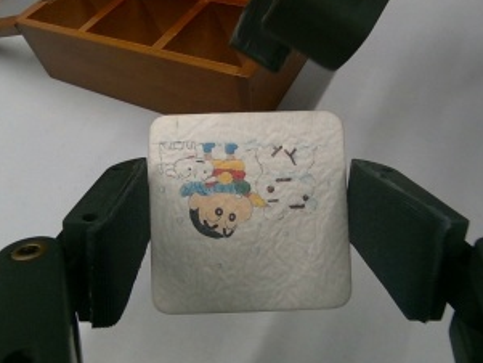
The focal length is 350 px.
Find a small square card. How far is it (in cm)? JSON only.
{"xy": [247, 177], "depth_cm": 9.1}
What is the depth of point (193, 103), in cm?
22.2
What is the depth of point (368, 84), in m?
0.241
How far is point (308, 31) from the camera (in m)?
0.088
